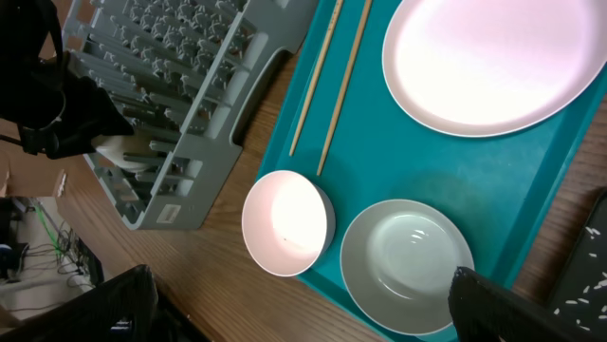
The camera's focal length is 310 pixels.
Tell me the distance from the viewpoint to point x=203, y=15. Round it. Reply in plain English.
That's 50 centimetres.
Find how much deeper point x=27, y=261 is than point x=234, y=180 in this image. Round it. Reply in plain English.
208 centimetres behind.
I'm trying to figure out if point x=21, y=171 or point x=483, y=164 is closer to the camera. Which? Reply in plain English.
Point x=483, y=164, I think.
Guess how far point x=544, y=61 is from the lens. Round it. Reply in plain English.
That's 28 centimetres.
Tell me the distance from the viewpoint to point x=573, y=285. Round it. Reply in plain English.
Approximately 25 centimetres.
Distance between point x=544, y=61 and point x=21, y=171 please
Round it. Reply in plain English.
Looks like 98 centimetres.
